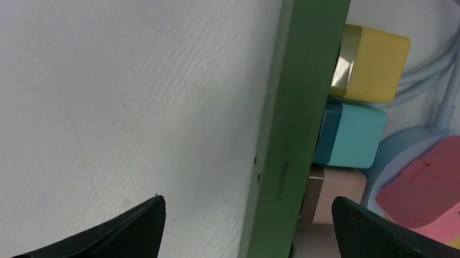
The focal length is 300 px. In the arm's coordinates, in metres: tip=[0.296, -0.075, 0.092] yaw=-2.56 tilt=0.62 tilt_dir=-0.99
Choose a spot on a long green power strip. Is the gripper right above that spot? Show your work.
Long green power strip: pixel (316, 4)
Where the gripper would land: (249, 164)
Error right in the image ≈ 0.033 m
Error up in the image ≈ 0.096 m
Image right, in the arm's axes = (cos(yaw), sin(yaw)) = (cos(-2.56), sin(-2.56)) = (-0.836, -0.549)
Image up, in the arm's axes = (-sin(yaw), cos(yaw)) = (0.549, -0.836)
Move = error right · image right + error up · image up = 0.033 · (-0.836, -0.549) + 0.096 · (0.549, -0.836) = (0.025, -0.098) m
Target = tip + move = (0.296, -0.075) + (0.025, -0.098) = (0.321, -0.173) m
Length of the move = √(0.025² + (-0.098)²) = 0.101 m
Lined up (within 0.02 m)? 0.101 ≥ 0.02, so no
